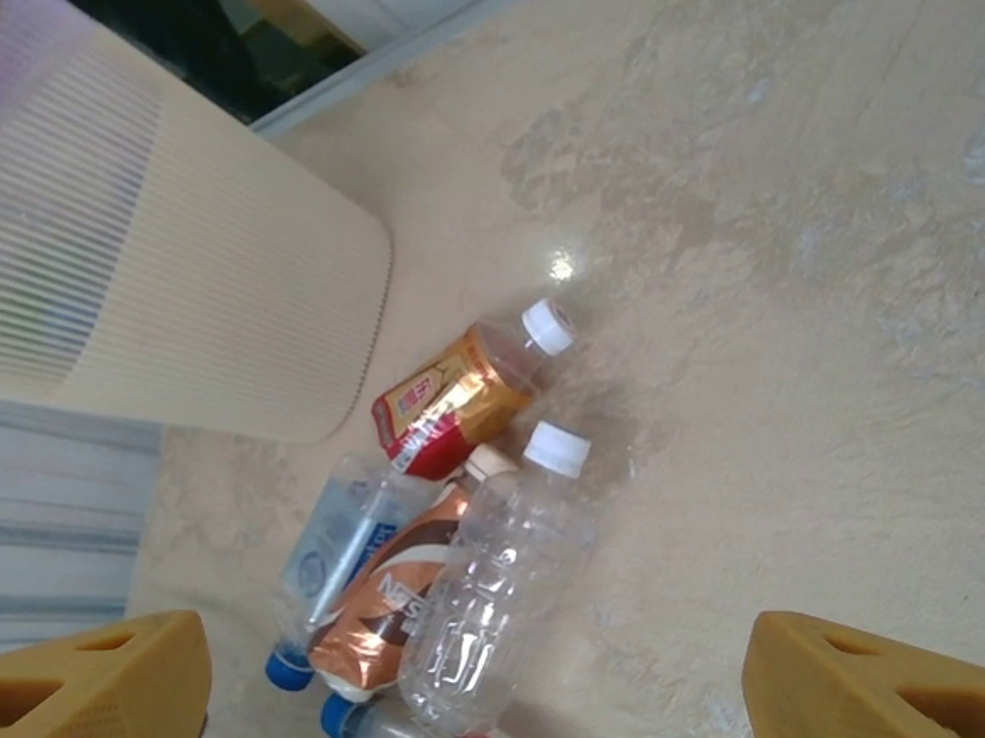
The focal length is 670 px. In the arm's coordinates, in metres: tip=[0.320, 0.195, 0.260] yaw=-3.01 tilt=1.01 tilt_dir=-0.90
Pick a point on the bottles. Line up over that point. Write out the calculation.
Bottles: pixel (501, 593)
Spot straight below the gripper: (859, 645)
Error right in the image ≈ -0.145 m
Error up in the image ≈ 0.024 m
Image right, in the arm's axes = (cos(yaw), sin(yaw)) = (cos(-3.01), sin(-3.01)) = (-0.991, -0.131)
Image up, in the arm's axes = (-sin(yaw), cos(yaw)) = (0.131, -0.991)
Move = error right * image right + error up * image up = -0.145 * (-0.991, -0.131) + 0.024 * (0.131, -0.991) = (0.147, -0.005) m
New position = tip + move = (0.320, 0.195) + (0.147, -0.005) = (0.467, 0.190) m
Length of the move = sqrt(0.147^2 + (-0.005)^2) = 0.147 m
Lined up to begin with (within 0.02 m)? 0.147 >= 0.02, so no
